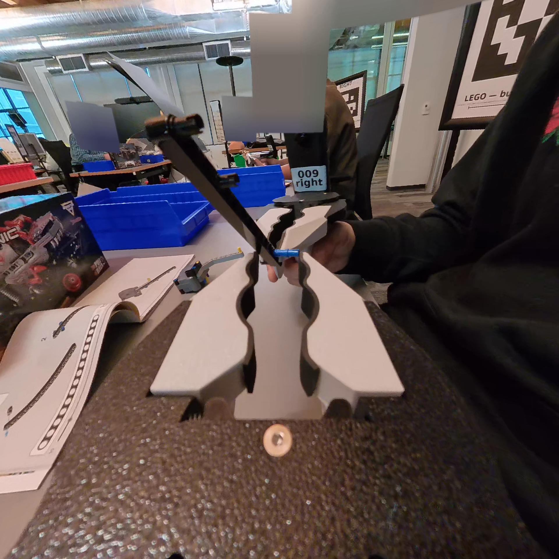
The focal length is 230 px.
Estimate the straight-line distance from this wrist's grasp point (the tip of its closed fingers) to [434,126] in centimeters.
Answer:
444.2

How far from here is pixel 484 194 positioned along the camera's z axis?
256mm

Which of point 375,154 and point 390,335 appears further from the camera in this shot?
point 375,154

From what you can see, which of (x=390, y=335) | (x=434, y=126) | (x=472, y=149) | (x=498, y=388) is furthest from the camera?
(x=434, y=126)

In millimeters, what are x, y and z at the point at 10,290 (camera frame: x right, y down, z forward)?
(-309, 12, 269)

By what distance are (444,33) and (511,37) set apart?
3.90 m

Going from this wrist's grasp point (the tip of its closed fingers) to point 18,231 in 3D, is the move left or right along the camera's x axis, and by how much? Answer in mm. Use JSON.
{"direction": "left", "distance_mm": 320}

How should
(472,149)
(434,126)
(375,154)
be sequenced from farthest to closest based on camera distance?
(434,126) → (375,154) → (472,149)

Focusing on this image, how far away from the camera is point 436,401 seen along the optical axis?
0.06 metres

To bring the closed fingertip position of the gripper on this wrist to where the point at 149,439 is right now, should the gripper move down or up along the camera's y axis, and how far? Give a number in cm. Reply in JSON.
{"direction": "down", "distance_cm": 5.1}

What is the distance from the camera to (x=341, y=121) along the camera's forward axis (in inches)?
41.77

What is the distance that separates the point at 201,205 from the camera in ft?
2.01

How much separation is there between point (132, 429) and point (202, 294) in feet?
0.17

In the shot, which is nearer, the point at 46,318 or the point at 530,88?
the point at 530,88

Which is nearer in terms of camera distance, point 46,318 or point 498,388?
point 498,388

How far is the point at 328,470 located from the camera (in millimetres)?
46

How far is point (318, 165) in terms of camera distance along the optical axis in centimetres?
26.3

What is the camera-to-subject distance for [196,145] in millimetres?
85

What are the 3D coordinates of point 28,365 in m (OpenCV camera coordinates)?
(-0.258, 0.088, 0.241)

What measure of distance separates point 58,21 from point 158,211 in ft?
22.60

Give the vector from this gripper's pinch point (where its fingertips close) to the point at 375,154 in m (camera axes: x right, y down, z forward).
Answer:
(0.421, -0.538, 0.881)

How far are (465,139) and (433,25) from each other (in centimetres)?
168.1

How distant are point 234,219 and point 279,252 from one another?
0.05 m

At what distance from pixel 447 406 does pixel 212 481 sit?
5.8 centimetres

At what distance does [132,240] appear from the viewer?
511mm

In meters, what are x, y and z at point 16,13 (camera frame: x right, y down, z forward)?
(-4.553, -4.593, 4.055)

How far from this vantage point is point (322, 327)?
0.08m
